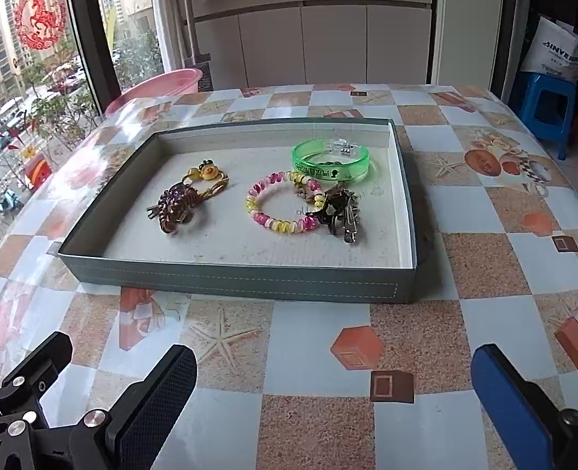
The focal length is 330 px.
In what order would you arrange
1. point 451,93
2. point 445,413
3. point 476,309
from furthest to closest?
point 451,93 → point 476,309 → point 445,413

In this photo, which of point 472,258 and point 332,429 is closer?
point 332,429

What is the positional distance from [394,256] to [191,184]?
8.69 inches

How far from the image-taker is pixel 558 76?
100.8 centimetres

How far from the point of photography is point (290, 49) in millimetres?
1356

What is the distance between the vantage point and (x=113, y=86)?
3.592ft

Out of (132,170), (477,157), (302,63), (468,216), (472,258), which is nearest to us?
(472,258)

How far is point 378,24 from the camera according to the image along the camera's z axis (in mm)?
1192

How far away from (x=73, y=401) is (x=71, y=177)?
336 millimetres

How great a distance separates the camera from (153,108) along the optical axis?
54.0cm

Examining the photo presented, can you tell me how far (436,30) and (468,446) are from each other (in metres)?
1.514

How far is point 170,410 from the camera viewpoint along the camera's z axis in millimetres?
88

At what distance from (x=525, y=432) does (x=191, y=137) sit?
409 millimetres

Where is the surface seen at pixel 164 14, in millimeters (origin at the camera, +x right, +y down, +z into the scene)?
(-628, -1048, 1219)

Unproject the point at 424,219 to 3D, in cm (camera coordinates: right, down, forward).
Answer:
(11.5, -1.5, 26.1)

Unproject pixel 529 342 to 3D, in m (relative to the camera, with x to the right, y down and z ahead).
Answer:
(0.158, 0.070, 0.164)

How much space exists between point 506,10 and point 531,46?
9.92 inches

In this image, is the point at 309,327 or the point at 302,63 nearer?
the point at 309,327

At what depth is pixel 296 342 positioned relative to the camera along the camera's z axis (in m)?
0.197

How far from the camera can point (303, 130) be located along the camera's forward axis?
0.353 meters

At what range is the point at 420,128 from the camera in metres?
0.377

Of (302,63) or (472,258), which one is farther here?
(302,63)

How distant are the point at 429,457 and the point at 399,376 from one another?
53mm
